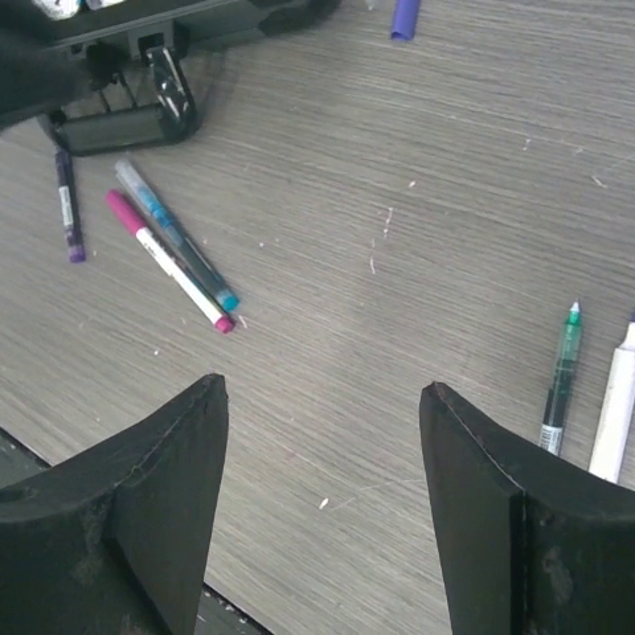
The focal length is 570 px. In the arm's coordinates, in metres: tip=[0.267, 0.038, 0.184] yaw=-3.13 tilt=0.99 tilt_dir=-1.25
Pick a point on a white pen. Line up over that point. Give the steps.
White pen: at (135, 225)
Going straight down, the gripper lands at: (463, 372)
Offset right in the picture ≈ -0.225 m
Offset up in the picture ≈ 0.099 m
Picture right, in the arm's axes = (cos(yaw), sin(yaw)) = (cos(-3.13), sin(-3.13)) = (-1.000, -0.012)
Picture up, in the arm's axes = (-sin(yaw), cos(yaw)) = (0.012, -1.000)
Move = offset right × picture right + offset up × picture up = -0.225 × (-1.000, -0.012) + 0.099 × (0.012, -1.000) = (0.226, -0.096) m
Goal = tip + move = (0.267, 0.038) + (0.226, -0.096) = (0.493, -0.058) m
Distance to move = √(0.226² + (-0.096)²) = 0.246 m
Lined up to begin with (within 0.02 m)? 0.246 ≥ 0.02, so no
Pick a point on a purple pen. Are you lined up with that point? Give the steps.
Purple pen: at (69, 204)
Going straight down, the gripper lands at: (463, 372)
Offset right in the picture ≈ -0.294 m
Offset up in the picture ≈ 0.122 m
Picture right, in the arm's axes = (cos(yaw), sin(yaw)) = (cos(-3.13), sin(-3.13)) = (-1.000, -0.012)
Picture up, in the arm's axes = (-sin(yaw), cos(yaw)) = (0.012, -1.000)
Move = offset right × picture right + offset up × picture up = -0.294 × (-1.000, -0.012) + 0.122 × (0.012, -1.000) = (0.295, -0.118) m
Goal = tip + move = (0.267, 0.038) + (0.295, -0.118) = (0.562, -0.080) m
Distance to move = √(0.295² + (-0.118)²) = 0.318 m
Lined up (within 0.02 m)? 0.318 ≥ 0.02, so no
